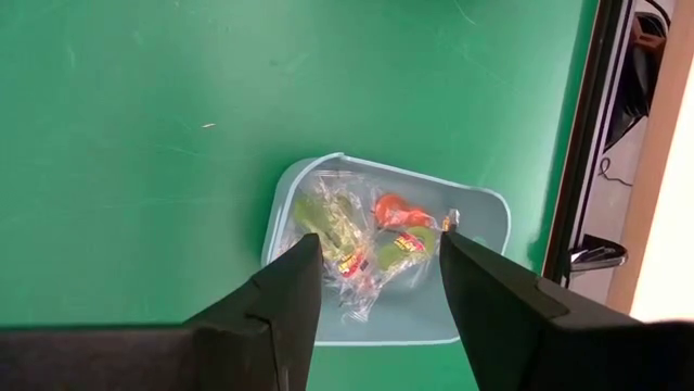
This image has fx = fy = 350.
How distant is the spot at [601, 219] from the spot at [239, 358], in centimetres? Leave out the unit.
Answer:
41.1
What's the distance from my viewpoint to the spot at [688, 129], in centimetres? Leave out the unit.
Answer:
36.5
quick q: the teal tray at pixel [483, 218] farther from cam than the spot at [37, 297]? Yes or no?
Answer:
yes
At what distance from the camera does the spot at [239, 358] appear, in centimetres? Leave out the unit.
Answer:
4.5
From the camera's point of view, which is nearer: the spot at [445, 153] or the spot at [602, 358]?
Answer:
spot at [602, 358]
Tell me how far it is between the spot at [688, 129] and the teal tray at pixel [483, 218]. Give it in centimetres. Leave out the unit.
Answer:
30.3
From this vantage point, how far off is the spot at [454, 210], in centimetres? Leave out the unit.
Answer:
25.9
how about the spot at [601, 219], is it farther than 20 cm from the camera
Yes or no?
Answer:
yes
